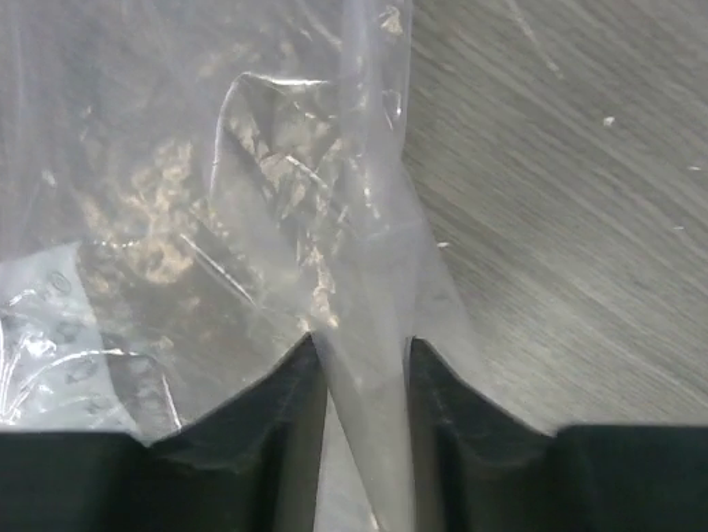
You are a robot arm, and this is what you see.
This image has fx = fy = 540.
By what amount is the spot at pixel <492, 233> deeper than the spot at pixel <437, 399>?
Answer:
about 9.8 cm
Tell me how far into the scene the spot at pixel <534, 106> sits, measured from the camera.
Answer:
about 18.9 cm
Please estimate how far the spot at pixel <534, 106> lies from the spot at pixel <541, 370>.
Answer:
about 10.1 cm
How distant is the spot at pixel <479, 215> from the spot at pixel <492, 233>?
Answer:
about 0.8 cm
